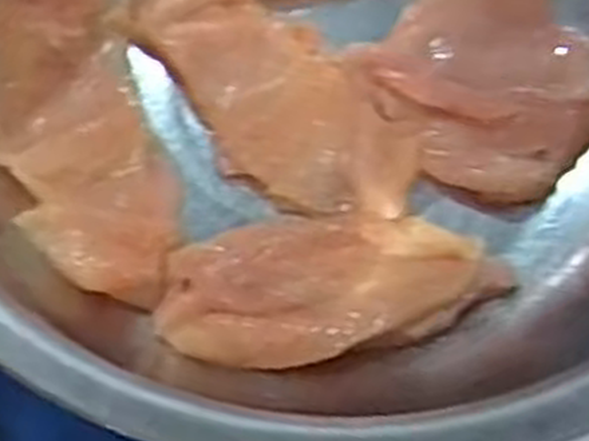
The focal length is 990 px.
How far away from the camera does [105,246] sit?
1.381ft

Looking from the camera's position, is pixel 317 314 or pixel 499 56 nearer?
pixel 317 314

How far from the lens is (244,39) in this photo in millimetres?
459

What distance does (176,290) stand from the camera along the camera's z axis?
419 millimetres

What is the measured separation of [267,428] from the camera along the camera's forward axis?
301 millimetres

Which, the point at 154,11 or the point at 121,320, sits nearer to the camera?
the point at 121,320

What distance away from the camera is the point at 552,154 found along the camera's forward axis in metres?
0.44

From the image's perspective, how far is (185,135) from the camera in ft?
1.49

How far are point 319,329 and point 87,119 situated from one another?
0.14 meters

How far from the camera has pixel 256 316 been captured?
41.4cm

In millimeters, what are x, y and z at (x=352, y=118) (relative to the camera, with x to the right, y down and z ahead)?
(26, -46, 450)

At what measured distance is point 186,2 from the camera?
1.523 feet

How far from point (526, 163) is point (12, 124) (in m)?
0.23

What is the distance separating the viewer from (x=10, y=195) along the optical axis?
1.363 feet

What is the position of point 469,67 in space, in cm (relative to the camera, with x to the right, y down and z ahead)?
(7.9, -6.9, 45.5)

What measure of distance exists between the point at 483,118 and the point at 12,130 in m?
0.21

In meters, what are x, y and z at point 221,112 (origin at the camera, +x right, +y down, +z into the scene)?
(-0.033, -0.049, 0.448)

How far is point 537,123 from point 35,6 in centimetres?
23.3

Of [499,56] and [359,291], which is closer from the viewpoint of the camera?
[359,291]

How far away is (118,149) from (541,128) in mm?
187

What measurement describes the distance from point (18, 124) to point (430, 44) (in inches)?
7.46
